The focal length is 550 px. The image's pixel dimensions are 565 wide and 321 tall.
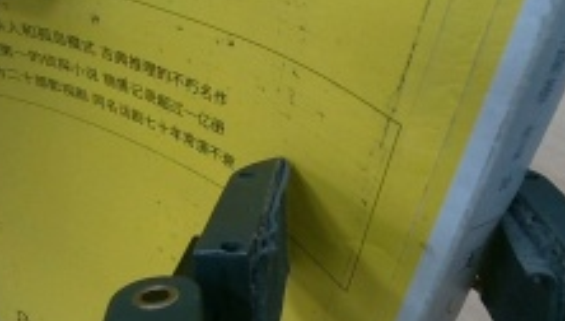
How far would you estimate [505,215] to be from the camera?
0.085 metres

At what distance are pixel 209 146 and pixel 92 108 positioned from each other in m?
0.035

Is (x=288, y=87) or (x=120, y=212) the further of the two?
(x=120, y=212)

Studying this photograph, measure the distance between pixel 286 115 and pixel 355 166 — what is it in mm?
16

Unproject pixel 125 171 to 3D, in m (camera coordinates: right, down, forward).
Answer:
(-0.040, 0.003, 0.147)

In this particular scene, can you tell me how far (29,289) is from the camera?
0.201 metres

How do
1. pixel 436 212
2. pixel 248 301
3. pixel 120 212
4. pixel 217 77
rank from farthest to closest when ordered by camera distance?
pixel 120 212 > pixel 217 77 > pixel 436 212 > pixel 248 301

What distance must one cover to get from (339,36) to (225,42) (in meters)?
0.028

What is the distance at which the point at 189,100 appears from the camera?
12.5 cm

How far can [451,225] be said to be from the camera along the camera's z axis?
0.289 feet

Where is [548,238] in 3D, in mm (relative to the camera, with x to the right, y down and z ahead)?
(38, 11, 74)

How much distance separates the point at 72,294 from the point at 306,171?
0.399ft

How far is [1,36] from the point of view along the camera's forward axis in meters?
0.138

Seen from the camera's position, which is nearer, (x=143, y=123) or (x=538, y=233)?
(x=538, y=233)

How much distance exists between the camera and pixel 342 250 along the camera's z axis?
0.104m

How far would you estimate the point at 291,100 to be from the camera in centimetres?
10.7

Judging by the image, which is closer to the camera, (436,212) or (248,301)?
(248,301)

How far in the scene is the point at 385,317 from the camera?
0.104 m

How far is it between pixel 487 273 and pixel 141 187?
0.091 meters

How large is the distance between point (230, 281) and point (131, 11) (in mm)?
73

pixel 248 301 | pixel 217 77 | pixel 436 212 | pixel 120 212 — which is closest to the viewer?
pixel 248 301

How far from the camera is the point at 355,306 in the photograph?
0.108 metres

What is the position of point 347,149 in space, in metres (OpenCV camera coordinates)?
(0.012, -0.002, 0.100)
